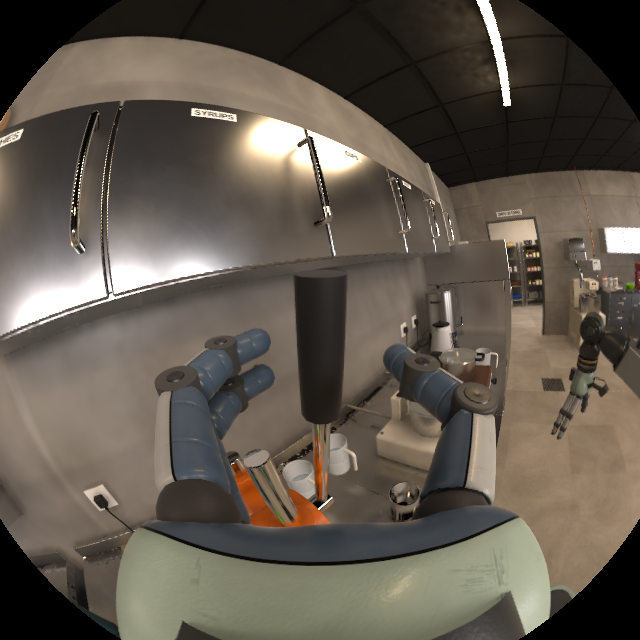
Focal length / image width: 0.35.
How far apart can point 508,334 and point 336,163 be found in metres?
1.756

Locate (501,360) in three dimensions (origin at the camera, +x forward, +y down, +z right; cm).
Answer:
(102.6, 23.9, 107.2)

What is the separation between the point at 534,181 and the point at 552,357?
2.881 m

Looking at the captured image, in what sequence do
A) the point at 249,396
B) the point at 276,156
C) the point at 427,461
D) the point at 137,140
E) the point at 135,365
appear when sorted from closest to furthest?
the point at 249,396 < the point at 137,140 < the point at 276,156 < the point at 135,365 < the point at 427,461

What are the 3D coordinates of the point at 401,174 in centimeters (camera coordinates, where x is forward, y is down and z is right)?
(160.8, -126.8, 71.0)

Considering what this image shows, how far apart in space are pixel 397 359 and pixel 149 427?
658 millimetres

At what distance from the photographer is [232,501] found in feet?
0.114

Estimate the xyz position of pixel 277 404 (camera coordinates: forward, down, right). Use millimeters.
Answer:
(747, 296, -149)

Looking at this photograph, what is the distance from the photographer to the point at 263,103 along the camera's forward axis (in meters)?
0.664

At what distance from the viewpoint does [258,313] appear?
27.78 inches

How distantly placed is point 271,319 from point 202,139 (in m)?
0.566

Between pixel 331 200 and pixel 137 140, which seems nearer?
pixel 137 140

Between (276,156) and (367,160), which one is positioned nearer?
(276,156)

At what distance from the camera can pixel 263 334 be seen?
0.117 meters

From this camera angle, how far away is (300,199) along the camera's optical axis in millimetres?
443

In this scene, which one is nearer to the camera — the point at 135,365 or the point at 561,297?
the point at 135,365

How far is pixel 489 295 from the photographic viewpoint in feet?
4.652

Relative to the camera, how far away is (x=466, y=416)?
0.200 feet

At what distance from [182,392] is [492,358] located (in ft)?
4.958

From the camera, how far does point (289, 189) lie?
421mm

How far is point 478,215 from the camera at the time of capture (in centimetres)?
304.5

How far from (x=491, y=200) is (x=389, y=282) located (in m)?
3.502

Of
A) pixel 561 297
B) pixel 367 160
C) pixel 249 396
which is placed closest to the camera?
pixel 249 396
